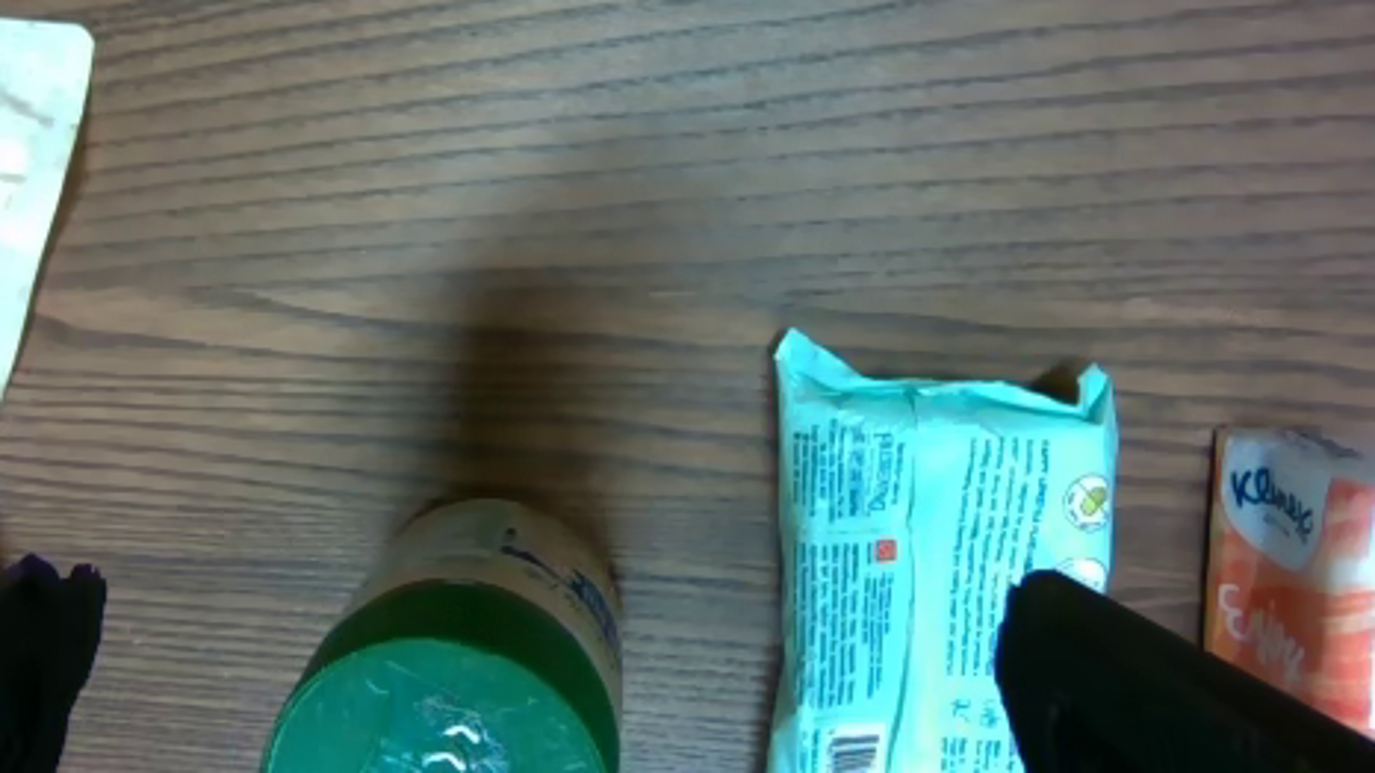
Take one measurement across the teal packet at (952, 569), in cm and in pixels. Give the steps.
Physical size ≈ 7.2 cm
Edges: (786, 565), (1107, 573)
Size in the image = √((1107 − 786)² + (573 − 565)²) = 321 px
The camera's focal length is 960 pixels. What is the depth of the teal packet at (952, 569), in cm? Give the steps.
Distance from the camera = focal length × physical size / size in the image = 960 × 7.2 / 321 = 21.5 cm
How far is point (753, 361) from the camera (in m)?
0.244
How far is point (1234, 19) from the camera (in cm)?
23.0
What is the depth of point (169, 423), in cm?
25.8
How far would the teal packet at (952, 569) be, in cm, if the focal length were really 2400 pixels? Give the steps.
Distance from the camera = focal length × physical size / size in the image = 2400 × 7.2 / 321 = 53.8 cm
